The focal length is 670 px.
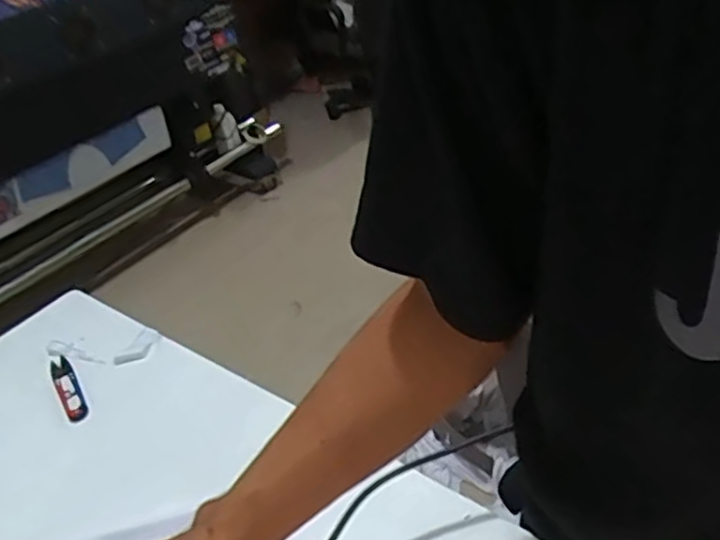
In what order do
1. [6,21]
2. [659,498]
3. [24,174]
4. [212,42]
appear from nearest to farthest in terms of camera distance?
[659,498]
[6,21]
[24,174]
[212,42]

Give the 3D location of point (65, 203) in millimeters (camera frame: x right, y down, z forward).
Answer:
(-967, -217, 2230)

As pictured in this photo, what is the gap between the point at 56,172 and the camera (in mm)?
2117

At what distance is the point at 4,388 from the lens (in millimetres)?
811

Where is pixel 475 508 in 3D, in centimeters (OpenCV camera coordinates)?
(10.1, 20.9, 58.0)

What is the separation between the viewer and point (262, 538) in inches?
16.71

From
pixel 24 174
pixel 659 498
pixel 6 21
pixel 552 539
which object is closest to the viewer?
pixel 659 498

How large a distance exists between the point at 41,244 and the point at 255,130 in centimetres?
96.1

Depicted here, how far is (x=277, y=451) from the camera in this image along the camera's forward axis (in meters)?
0.44

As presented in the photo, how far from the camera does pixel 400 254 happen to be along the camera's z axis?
0.41 meters

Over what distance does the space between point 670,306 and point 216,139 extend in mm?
2475

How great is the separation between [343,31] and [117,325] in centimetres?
211.5

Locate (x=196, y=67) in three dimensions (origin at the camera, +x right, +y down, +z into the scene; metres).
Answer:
(-0.543, -0.672, 2.239)

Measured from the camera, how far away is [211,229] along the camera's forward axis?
2.62 meters

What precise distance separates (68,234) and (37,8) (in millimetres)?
753

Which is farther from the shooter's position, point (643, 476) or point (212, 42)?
point (212, 42)

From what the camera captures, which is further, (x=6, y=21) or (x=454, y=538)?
(x=6, y=21)

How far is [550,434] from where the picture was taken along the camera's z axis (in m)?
0.42

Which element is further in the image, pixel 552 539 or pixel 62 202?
pixel 62 202

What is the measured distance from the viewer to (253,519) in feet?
1.36

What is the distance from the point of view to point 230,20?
8.002 ft

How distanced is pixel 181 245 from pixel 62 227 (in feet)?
1.43

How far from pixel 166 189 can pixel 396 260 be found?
88.00 inches
